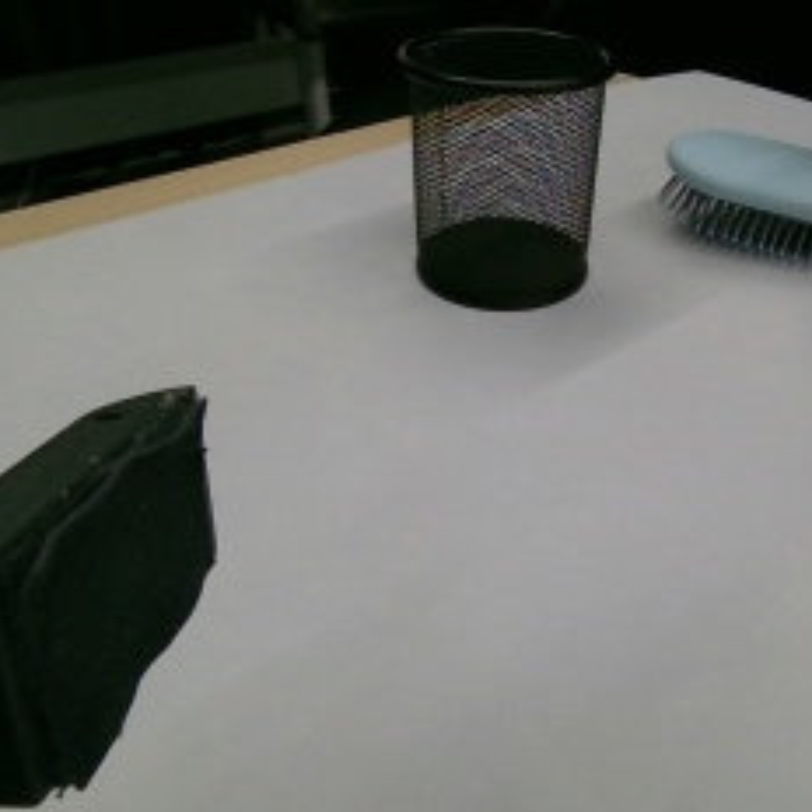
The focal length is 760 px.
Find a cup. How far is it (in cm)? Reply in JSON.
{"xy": [484, 218], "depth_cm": 31.7}
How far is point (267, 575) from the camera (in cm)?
22.5
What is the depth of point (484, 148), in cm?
29.7
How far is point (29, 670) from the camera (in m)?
0.061
